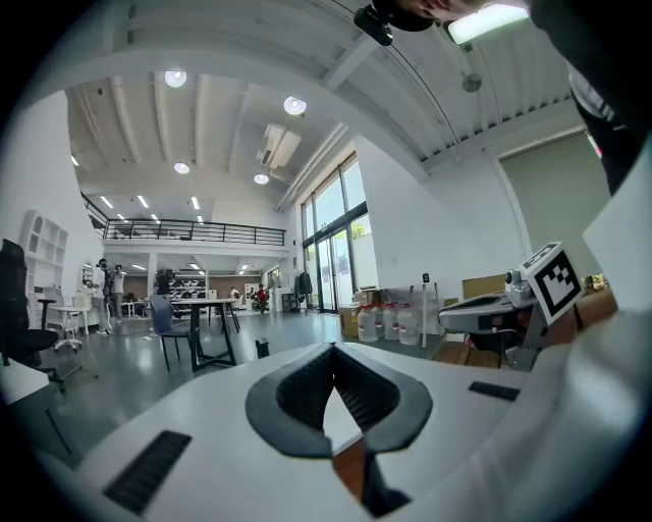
### Distance from camera to point 253,179 minus distance to point 302,145: what is it? (Unit: centimeters)
161 cm

### I need to know: is point 236,214 nearer the camera than point 322,292 is?
no

### Which sits in front relative to the camera, point 231,207 or point 403,129?
point 403,129

### At what distance from the camera does point 418,167 appear? (Unit: centimeters)
178 cm

